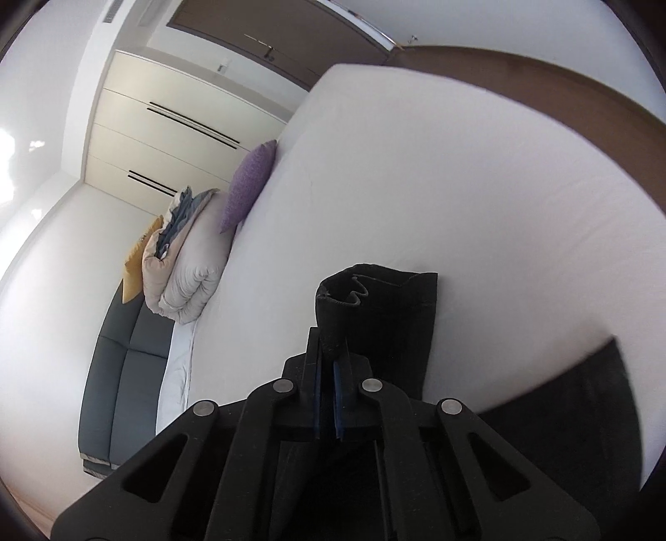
Which object has the greater depth, the surface at (268, 303) or the surface at (241, 189)?
[1] the surface at (241, 189)
[2] the surface at (268, 303)
Answer: 1
Which object has the greater depth, the surface at (496, 88) or the surface at (272, 259)?
[1] the surface at (496, 88)
[2] the surface at (272, 259)
Answer: 1
Which object has the greater depth, the surface at (141, 351) or the surface at (250, 337)?
[1] the surface at (250, 337)
[2] the surface at (141, 351)
Answer: 2
How much distance separates the camera from the surface at (165, 417)?
[1] 121.5 centimetres
[2] 60.1 centimetres
Answer: 1
